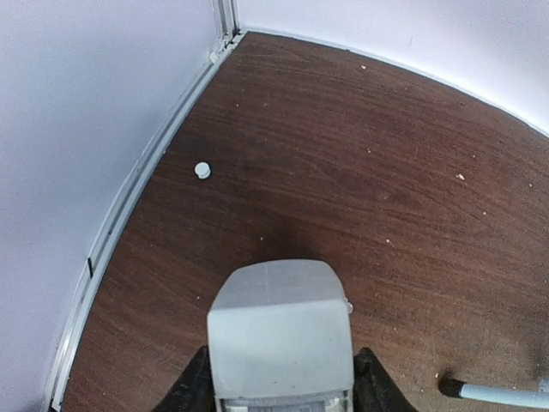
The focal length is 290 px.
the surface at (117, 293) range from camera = 26.4cm
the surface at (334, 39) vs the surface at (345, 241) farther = the surface at (334, 39)
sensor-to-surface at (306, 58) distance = 39.1cm
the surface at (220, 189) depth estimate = 30.8cm
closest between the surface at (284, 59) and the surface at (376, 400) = the surface at (376, 400)
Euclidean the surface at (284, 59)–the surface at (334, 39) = 11.0cm
